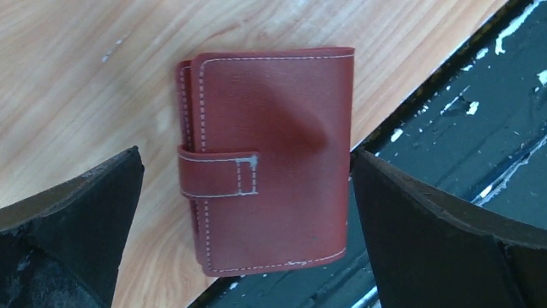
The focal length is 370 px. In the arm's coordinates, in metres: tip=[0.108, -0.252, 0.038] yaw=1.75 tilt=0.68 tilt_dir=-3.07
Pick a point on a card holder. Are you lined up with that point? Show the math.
Card holder: at (270, 154)
Spot straight below the gripper: (246, 155)
Gap right in the image ≈ 0.010 m
Gap up in the image ≈ 0.000 m
Image right, in the arm's axes = (cos(yaw), sin(yaw)) = (cos(1.75), sin(1.75)) = (-0.178, 0.984)
Image up, in the arm's axes = (-sin(yaw), cos(yaw)) = (-0.984, -0.178)
Move = gap right · image right + gap up · image up = 0.010 · (-0.178, 0.984) + 0.000 · (-0.984, -0.178) = (-0.002, 0.010) m
Target = tip + move = (0.108, -0.252) + (-0.002, 0.010) = (0.106, -0.242) m
Length of the move = √((-0.002)² + 0.010²) = 0.010 m
Lined up (within 0.02 m)? 0.010 < 0.02, so yes
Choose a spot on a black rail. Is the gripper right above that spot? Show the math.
Black rail: at (494, 129)
Spot straight below the gripper: (246, 155)
Gap right in the image ≈ 0.136 m
Gap up in the image ≈ 0.003 m
Image right, in the arm's axes = (cos(yaw), sin(yaw)) = (cos(1.75), sin(1.75)) = (-0.178, 0.984)
Image up, in the arm's axes = (-sin(yaw), cos(yaw)) = (-0.984, -0.178)
Move = gap right · image right + gap up · image up = 0.136 · (-0.178, 0.984) + 0.003 · (-0.984, -0.178) = (-0.027, 0.133) m
Target = tip + move = (0.108, -0.252) + (-0.027, 0.133) = (0.081, -0.119) m
Length of the move = √((-0.027)² + 0.133²) = 0.136 m
Lined up (within 0.02 m)? 0.136 ≥ 0.02, so no
